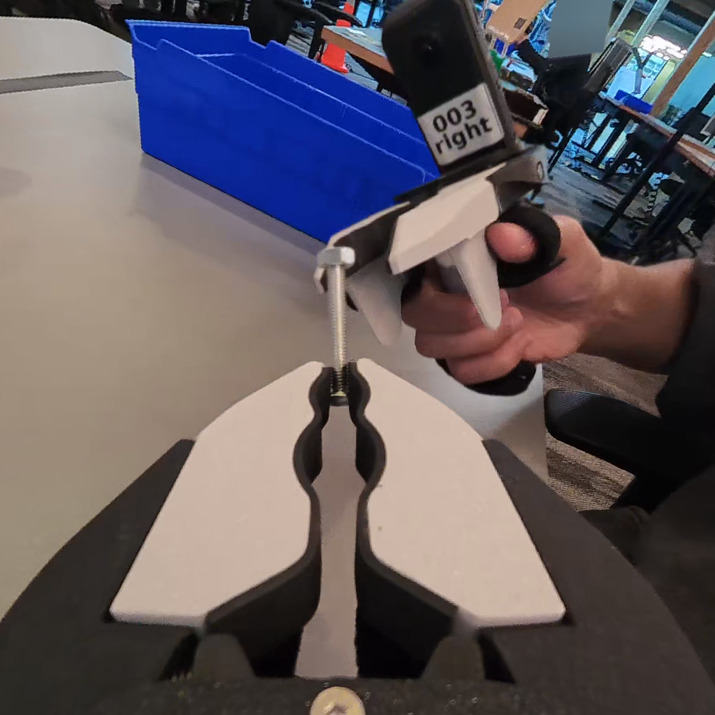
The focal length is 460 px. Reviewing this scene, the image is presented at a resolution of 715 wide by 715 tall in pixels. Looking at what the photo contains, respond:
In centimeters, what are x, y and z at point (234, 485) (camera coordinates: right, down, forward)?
(-2.3, 2.4, 8.1)

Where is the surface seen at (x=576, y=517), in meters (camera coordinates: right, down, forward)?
(0.037, 0.028, 0.076)

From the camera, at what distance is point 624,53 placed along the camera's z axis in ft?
11.63

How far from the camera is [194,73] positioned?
0.41 meters

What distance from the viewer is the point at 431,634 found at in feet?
0.21

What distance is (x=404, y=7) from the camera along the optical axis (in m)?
0.24

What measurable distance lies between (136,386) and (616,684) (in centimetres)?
25.3

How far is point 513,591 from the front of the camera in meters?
0.06

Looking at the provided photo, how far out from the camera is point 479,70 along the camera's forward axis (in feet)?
0.80

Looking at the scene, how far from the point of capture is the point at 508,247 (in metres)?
0.20

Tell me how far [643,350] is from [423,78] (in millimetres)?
249

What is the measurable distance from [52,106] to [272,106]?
0.25m

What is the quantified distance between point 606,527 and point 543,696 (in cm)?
41.0

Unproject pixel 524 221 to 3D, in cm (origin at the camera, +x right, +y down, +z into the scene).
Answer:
(7.2, -5.6, 20.7)

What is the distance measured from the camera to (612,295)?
31.1 cm

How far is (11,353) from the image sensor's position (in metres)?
0.24
